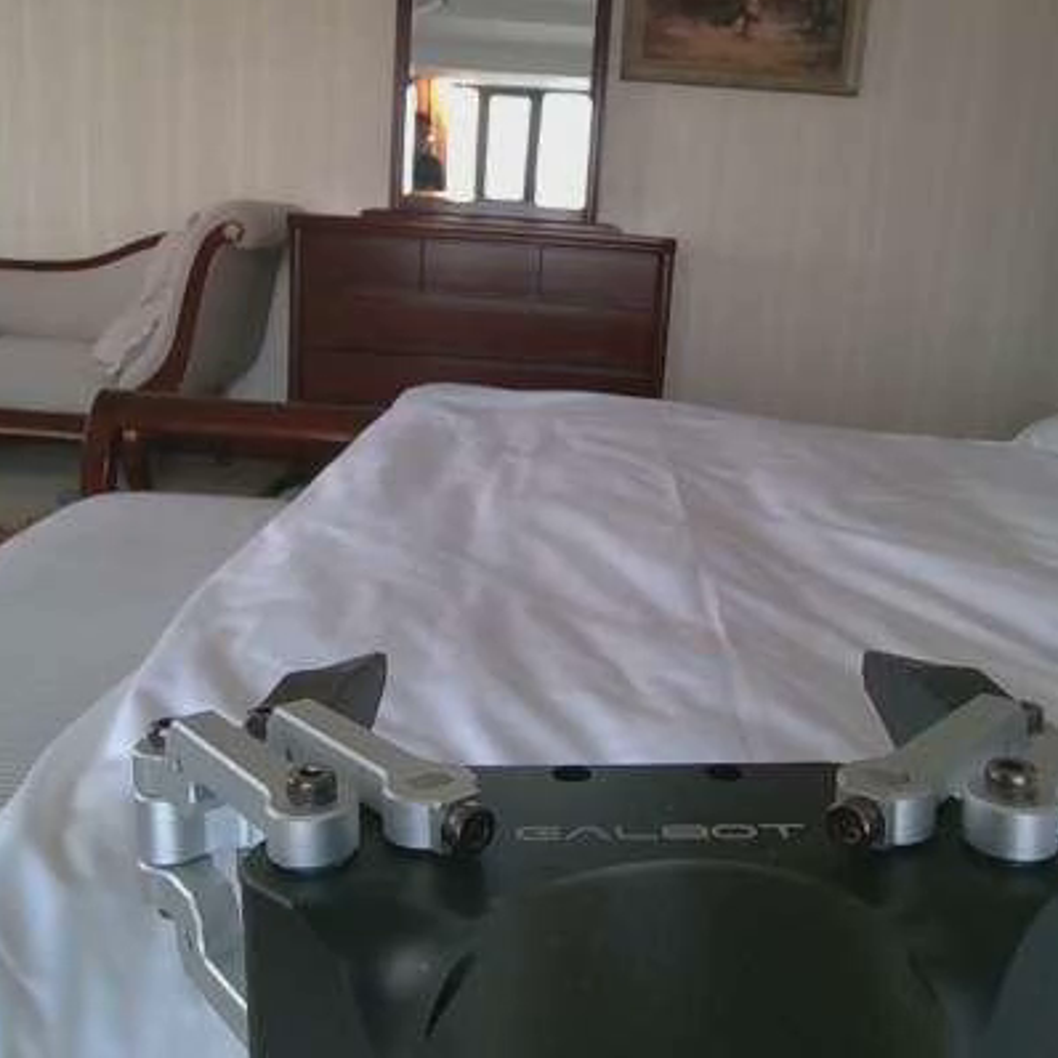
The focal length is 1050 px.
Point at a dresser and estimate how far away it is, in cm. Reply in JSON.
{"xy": [402, 299], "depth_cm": 315.7}
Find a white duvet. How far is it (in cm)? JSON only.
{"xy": [586, 578], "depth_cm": 90.5}
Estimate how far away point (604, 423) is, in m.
1.524
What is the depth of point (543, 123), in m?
3.479
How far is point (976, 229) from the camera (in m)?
3.588
